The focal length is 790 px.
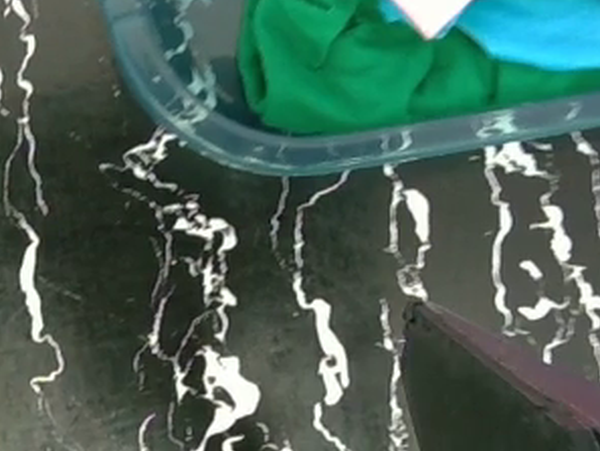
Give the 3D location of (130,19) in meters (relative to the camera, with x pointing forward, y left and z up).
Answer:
(0.310, 0.068, 0.083)

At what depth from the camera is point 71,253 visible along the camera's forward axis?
1.263 ft

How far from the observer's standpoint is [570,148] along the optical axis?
0.431 metres

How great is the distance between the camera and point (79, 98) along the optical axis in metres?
0.389

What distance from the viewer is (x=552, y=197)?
428mm

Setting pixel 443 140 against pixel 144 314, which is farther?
pixel 144 314

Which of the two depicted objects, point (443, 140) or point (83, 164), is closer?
point (443, 140)

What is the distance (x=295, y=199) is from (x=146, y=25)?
0.130 meters

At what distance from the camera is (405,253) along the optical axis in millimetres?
414

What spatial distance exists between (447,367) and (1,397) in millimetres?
306

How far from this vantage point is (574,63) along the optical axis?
1.143 ft

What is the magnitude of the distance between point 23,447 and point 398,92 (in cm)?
24.6

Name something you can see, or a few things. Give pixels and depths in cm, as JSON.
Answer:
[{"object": "turquoise t-shirt", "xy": [596, 27], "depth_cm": 34.9}, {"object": "green t-shirt", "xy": [334, 57], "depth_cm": 36.4}, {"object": "teal basin", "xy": [132, 27], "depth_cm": 31.0}]

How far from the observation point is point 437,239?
16.42 inches

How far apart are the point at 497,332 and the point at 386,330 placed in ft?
0.187

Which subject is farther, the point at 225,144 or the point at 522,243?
the point at 522,243

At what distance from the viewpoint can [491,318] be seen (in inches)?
16.54

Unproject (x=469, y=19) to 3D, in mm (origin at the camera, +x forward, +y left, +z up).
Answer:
(350, -71, 88)
